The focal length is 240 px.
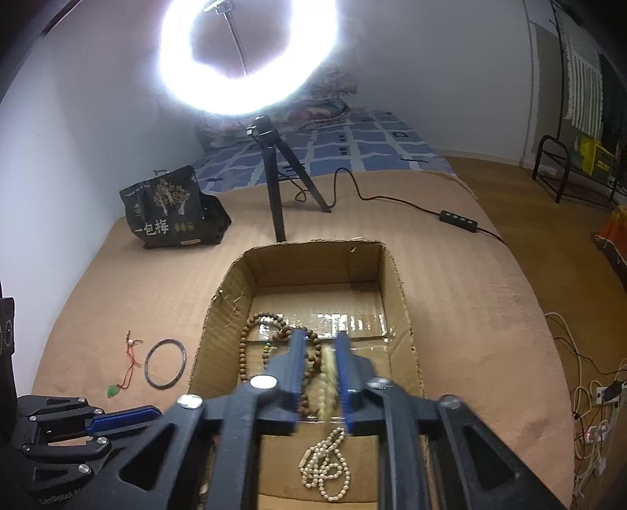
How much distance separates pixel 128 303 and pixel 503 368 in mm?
556

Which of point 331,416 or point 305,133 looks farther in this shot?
point 305,133

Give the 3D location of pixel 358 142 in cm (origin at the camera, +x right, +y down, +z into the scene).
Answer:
(15.0, -44.9, 74.0)

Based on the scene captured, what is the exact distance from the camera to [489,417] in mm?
154

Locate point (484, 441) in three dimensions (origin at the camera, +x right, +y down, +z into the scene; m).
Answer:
(0.045, 0.045, 0.040)

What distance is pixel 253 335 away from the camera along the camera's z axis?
254 mm

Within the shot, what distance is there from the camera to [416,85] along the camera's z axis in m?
1.07

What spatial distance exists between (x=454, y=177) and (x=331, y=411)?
54.2cm

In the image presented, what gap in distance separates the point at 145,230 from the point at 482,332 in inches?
23.42

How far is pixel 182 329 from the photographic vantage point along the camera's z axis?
11.10 inches

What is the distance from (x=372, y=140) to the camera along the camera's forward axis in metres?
0.76

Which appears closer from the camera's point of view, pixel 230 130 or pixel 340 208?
pixel 340 208

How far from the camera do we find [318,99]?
85.0 cm

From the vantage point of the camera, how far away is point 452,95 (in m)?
1.06

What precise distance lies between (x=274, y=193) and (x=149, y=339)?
0.29m

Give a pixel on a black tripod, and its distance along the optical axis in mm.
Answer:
(274, 188), 343 mm

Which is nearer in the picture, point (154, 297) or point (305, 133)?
point (154, 297)

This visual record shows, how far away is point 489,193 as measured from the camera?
102.9 cm
